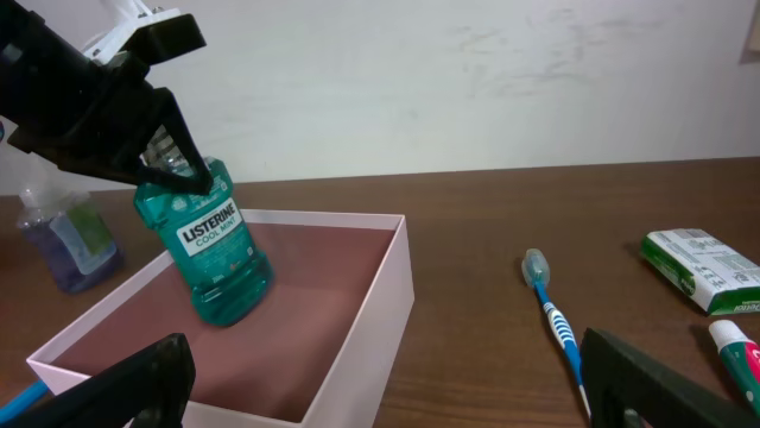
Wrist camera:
What is the distance that the fingertips are from the toothbrush near x=534, y=262 in mm? -> 302 mm in a straight line.
Give me the side offset to the mouthwash bottle near x=196, y=221, measured from the fingertips. Report lengths in mm. -> Best guess: 141 mm left.
Which way, and how far, should the hand shift sideways to be centered on the box near x=710, y=272 in mm? -> Best guess: 266 mm right.
how far forward must the claw go to be level with the box near x=710, y=272
Report lengths in mm. -> It's 188 mm.
So how far away from us is the mouthwash bottle near x=196, y=221 in this picture in mm? -> Somewhere near 298 mm.
